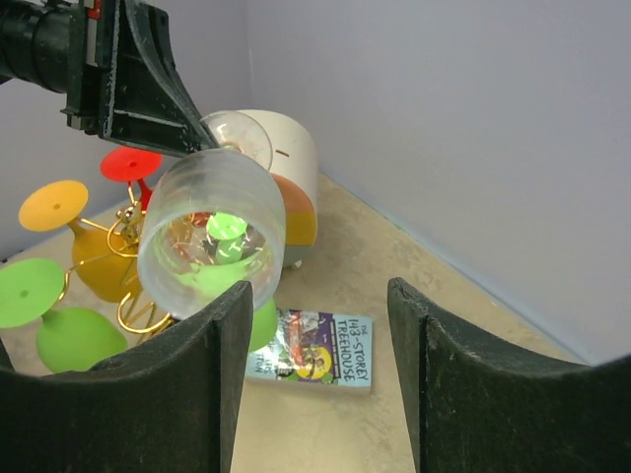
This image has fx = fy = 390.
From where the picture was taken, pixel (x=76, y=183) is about 0.45m away.
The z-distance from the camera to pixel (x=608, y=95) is 0.46m.
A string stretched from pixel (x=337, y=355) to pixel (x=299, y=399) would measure 0.09m.
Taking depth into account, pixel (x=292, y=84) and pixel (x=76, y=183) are 0.56m apart.
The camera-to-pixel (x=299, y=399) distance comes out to 0.60m.
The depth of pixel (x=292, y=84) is 0.88m.
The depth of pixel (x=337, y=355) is 0.63m.
